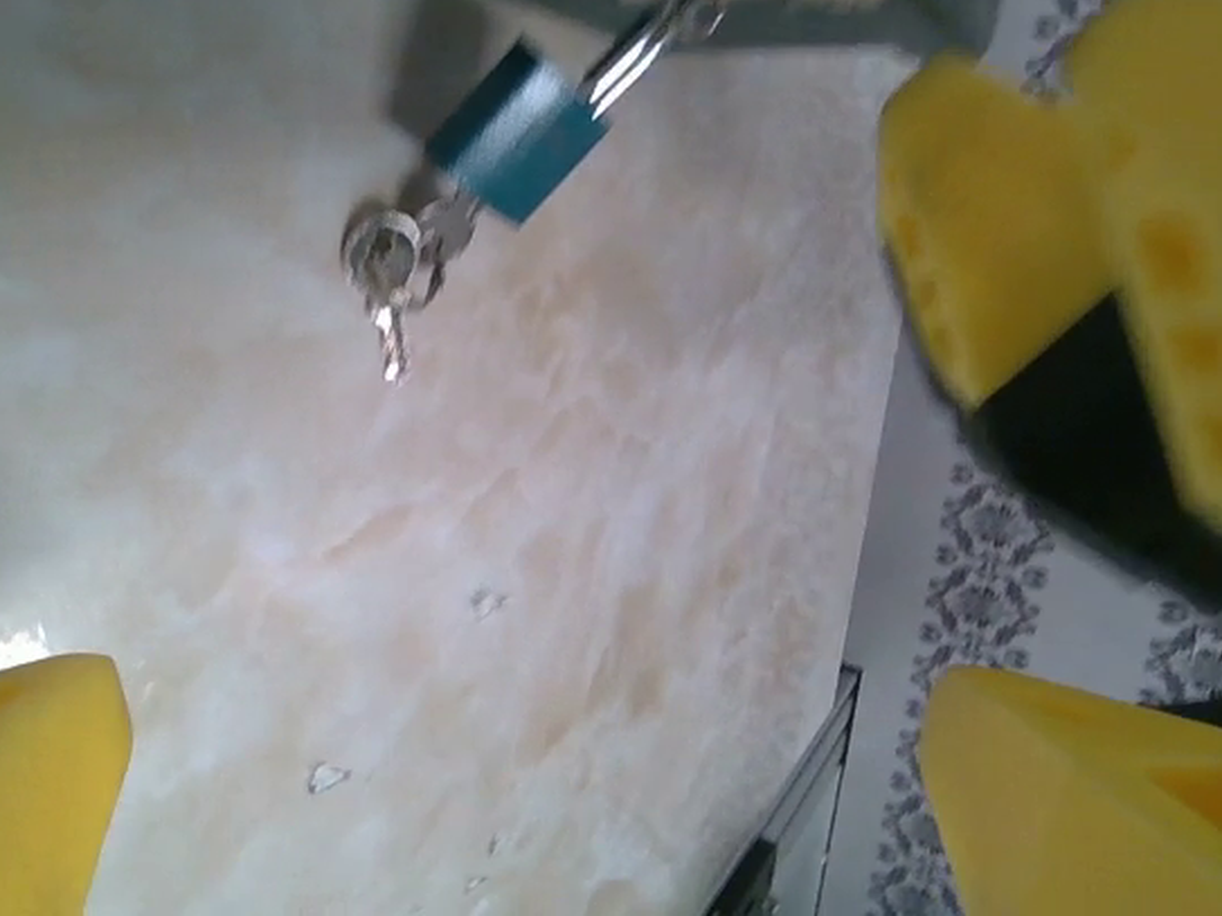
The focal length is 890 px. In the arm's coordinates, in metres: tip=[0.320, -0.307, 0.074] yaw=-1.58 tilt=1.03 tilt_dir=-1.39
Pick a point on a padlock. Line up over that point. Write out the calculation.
Padlock: pixel (516, 133)
Where the gripper would land: (158, 559)
Offset right in the image: about 0.056 m
Offset up in the image: about 0.058 m
Image right, in the arm's axes = (cos(yaw), sin(yaw)) = (cos(-1.58), sin(-1.58)) = (-0.009, -1.000)
Image up, in the arm's axes = (-sin(yaw), cos(yaw)) = (1.000, -0.009)
Move = offset right * image right + offset up * image up = 0.056 * (-0.009, -1.000) + 0.058 * (1.000, -0.009) = (0.057, -0.057) m
Goal = tip + move = (0.320, -0.307) + (0.057, -0.057) = (0.377, -0.364) m
Length of the move = sqrt(0.057^2 + (-0.057)^2) = 0.081 m
Lined up already (within 0.02 m)? 0.081 >= 0.02, so no
